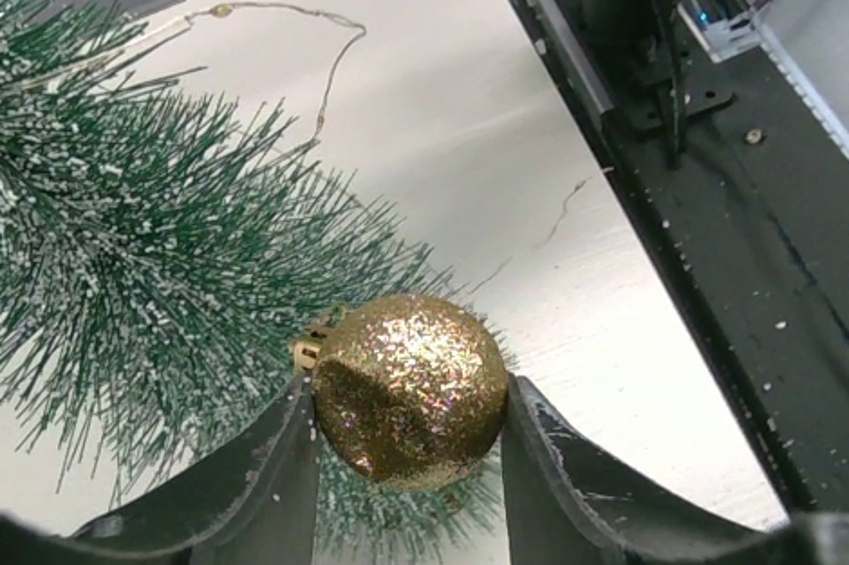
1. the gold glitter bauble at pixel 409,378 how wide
1.4 in.
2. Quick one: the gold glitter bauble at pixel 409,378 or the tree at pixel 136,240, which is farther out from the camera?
The tree.
